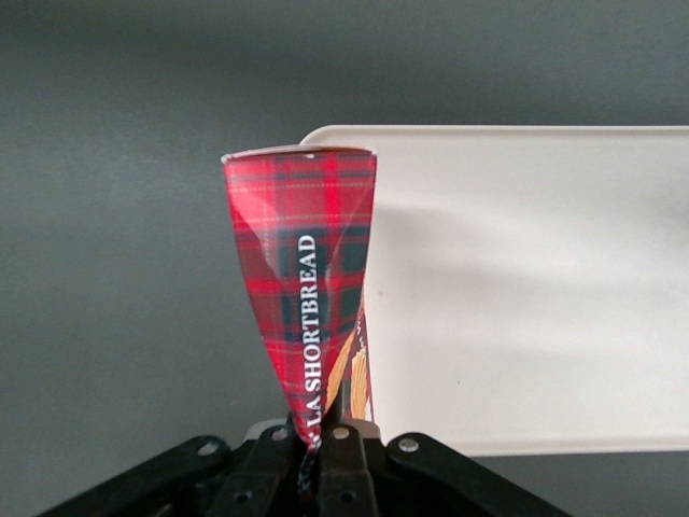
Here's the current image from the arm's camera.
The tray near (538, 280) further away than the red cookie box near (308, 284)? Yes
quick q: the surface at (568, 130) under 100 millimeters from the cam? No
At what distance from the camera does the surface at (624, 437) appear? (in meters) 0.358 meters or so.
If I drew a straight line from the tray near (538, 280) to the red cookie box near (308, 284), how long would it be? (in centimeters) It comes to 28.2 centimeters.
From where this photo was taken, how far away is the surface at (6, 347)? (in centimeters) 33.8 centimeters or so.
